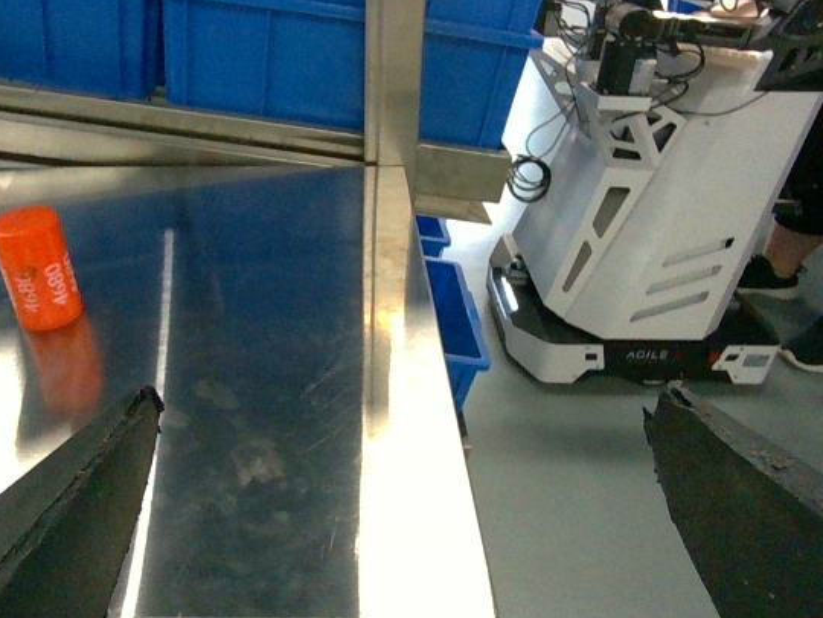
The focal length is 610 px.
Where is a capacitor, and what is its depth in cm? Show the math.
Position in the image: (37, 269)
Endpoints: (18, 207), (53, 330)
Size in the image = √((53 - 18)² + (330 - 207)²) = 128 px
Real size ≈ 9.4 cm
Depth = focal length · real size / size in the image = 610 · 9.4 / 128 = 44.8 cm
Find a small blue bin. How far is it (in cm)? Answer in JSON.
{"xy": [456, 330], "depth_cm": 120.2}
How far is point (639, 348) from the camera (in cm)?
148.1
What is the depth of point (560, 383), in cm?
158.9
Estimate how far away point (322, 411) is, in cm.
38.8
